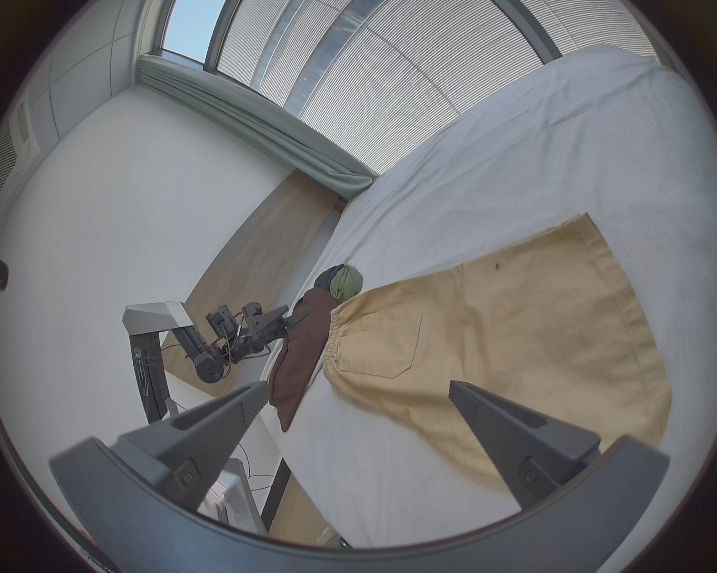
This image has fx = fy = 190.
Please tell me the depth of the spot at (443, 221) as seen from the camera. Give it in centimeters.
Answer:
38.2 cm.
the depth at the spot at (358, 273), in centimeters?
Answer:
57.3 cm.
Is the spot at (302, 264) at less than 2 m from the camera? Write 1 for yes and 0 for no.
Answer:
1
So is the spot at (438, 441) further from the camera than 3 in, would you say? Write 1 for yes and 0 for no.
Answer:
1
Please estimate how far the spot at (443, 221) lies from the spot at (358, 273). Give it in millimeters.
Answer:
282 mm.
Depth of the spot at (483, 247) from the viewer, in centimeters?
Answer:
26.4 cm.
